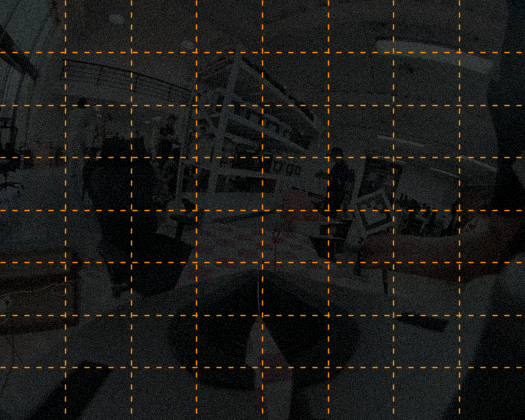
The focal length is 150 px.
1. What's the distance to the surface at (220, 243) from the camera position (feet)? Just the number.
2.2
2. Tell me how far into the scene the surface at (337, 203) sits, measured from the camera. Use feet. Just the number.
8.5
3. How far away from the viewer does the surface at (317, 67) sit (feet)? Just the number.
6.1
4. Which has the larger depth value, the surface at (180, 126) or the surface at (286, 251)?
surface at (180, 126)
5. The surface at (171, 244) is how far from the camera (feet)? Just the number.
3.4
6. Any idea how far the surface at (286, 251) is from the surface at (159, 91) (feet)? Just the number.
25.4
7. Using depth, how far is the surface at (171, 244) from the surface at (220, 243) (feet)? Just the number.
2.1
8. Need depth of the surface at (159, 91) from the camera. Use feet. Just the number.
15.2
